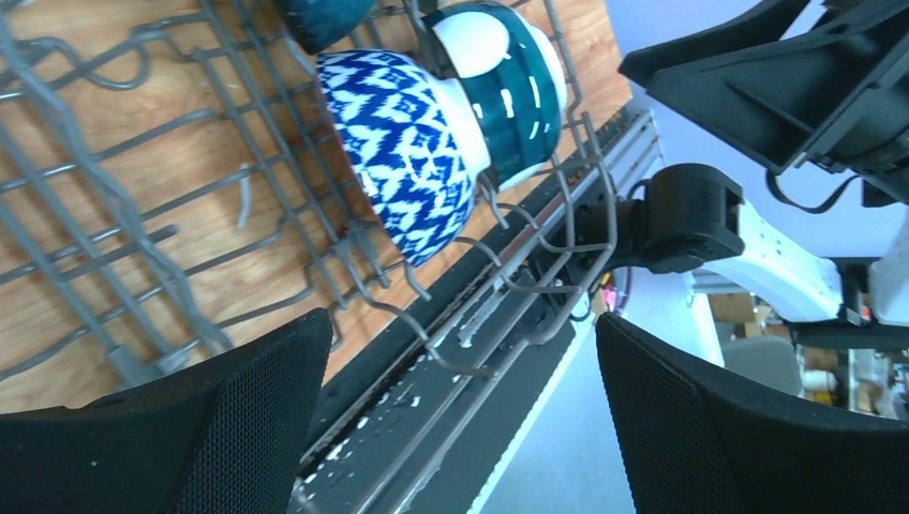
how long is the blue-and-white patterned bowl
~0.093 metres.
